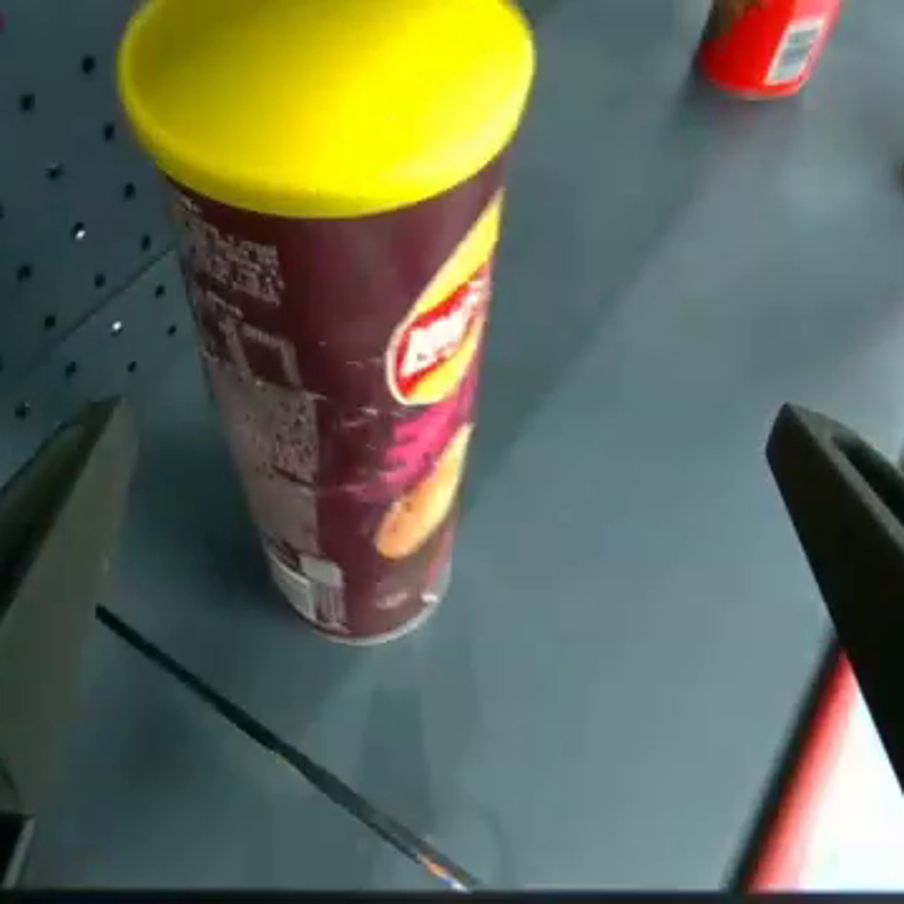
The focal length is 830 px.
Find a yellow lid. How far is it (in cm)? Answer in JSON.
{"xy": [322, 109], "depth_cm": 13.3}
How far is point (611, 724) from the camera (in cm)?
28.1
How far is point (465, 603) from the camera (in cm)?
30.7
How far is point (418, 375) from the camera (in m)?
0.177
